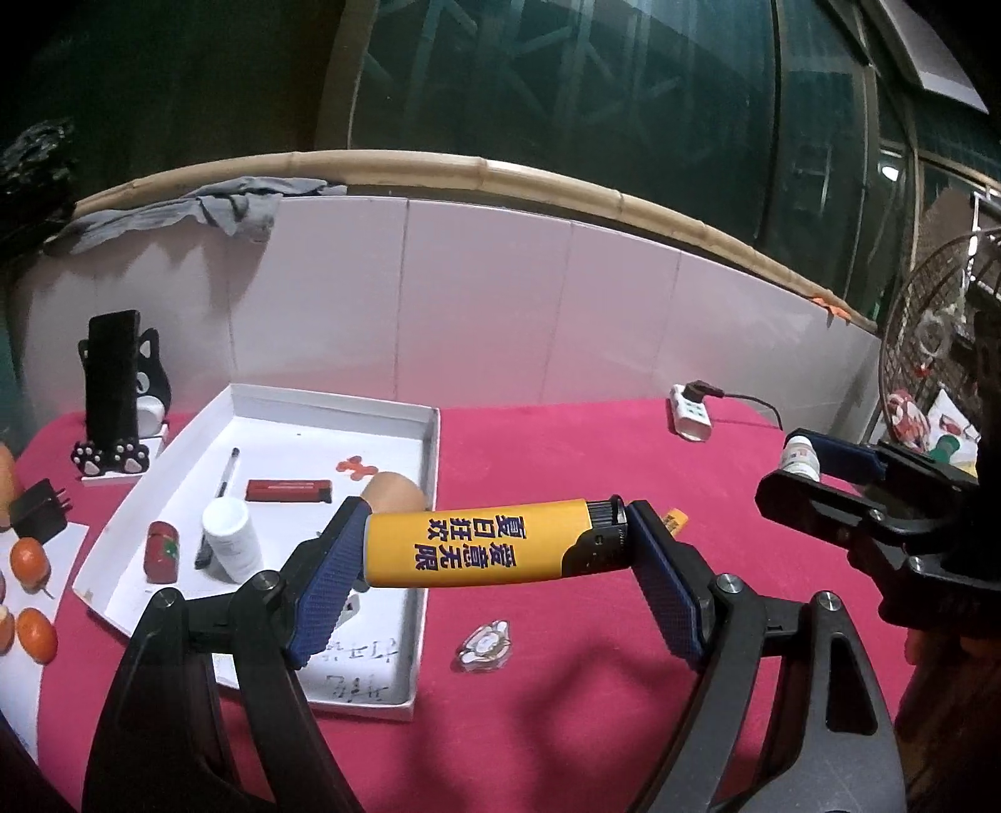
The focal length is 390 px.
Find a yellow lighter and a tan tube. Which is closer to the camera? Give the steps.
Yellow lighter: at (494, 543), depth ≈ 10.3 cm
Tan tube: at (394, 491), depth ≈ 27.1 cm
Comparison: 10.3 < 27.1
Answer: yellow lighter
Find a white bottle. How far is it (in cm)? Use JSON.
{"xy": [231, 538], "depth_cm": 18.9}
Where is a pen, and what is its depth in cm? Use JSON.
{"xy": [228, 474], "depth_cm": 29.8}
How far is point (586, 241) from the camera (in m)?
0.436
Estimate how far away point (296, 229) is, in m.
0.323
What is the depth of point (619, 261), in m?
0.464
